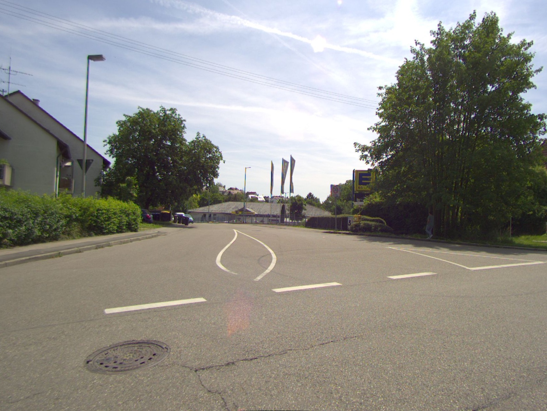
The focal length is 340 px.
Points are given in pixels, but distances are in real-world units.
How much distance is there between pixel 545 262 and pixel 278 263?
8.96m

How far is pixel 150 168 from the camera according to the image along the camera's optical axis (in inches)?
1526

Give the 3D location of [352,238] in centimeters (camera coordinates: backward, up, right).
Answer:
(-1737, -165, 412)

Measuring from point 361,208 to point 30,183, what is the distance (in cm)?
2814

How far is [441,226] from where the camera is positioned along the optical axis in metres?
23.8

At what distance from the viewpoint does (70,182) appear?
1194 inches

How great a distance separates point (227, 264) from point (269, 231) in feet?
44.6

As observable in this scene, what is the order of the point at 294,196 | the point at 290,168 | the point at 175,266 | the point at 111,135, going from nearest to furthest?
the point at 175,266 → the point at 111,135 → the point at 290,168 → the point at 294,196

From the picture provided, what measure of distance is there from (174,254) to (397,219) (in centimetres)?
2535

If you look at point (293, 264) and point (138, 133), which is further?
point (138, 133)

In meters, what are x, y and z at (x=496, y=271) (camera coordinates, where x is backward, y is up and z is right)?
(-8.82, -1.68, 5.93)

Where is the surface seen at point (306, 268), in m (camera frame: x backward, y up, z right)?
(-8.53, -1.54, 0.84)

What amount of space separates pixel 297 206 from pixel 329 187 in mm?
37368

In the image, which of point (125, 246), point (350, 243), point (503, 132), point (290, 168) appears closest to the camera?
point (125, 246)

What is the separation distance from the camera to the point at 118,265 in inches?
336

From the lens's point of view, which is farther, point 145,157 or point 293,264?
point 145,157

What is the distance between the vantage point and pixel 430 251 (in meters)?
12.6

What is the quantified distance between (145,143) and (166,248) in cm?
2273

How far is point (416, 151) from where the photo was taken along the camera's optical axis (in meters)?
26.2

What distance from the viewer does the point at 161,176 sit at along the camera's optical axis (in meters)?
33.2

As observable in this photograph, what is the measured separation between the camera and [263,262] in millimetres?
9207

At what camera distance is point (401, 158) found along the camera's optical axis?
2363 cm

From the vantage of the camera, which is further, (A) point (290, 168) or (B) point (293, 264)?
(A) point (290, 168)
